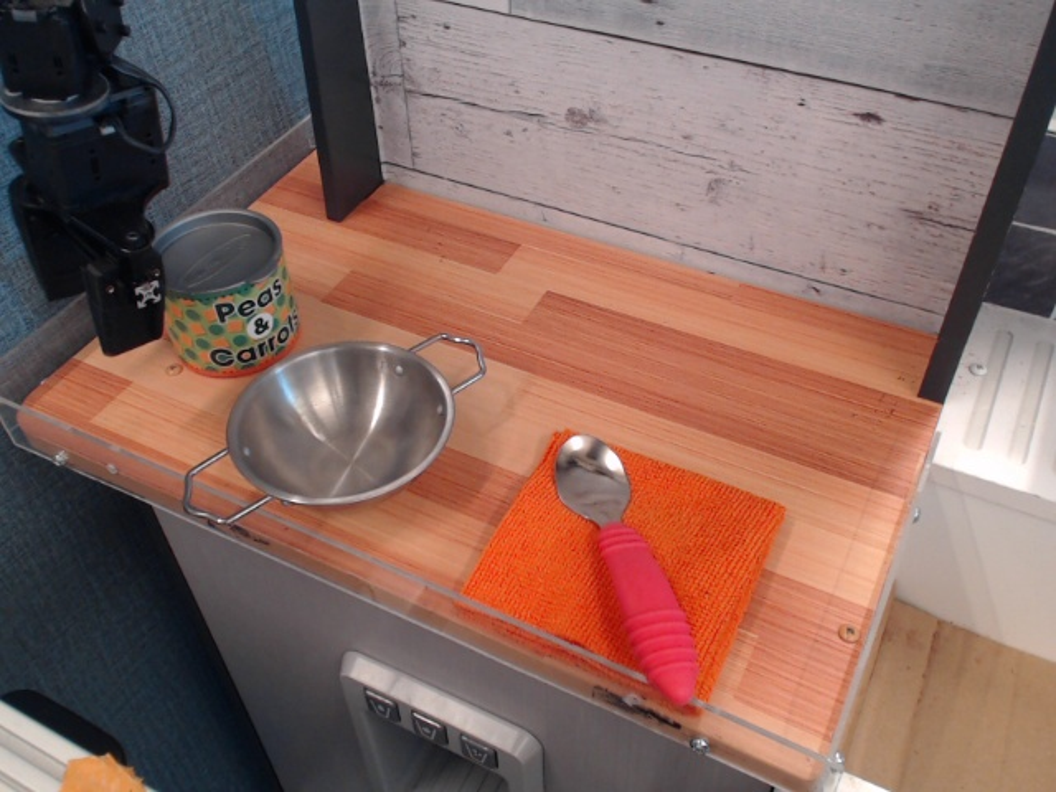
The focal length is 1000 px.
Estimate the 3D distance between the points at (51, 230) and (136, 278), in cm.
7.4
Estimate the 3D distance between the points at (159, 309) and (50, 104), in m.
0.094
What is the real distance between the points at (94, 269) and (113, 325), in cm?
2.7
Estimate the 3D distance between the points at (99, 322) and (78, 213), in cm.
4.7
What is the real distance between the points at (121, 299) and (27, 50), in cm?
9.9
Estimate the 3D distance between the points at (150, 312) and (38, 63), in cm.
11.2
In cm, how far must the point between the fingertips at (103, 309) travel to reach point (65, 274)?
2.6
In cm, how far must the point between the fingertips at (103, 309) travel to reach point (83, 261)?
2.8
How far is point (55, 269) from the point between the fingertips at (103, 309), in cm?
2.8
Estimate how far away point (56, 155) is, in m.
0.382
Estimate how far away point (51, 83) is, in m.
0.369
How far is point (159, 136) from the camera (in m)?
0.410
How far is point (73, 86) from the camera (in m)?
0.370
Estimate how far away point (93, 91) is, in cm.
38.0
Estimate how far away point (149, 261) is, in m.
0.409
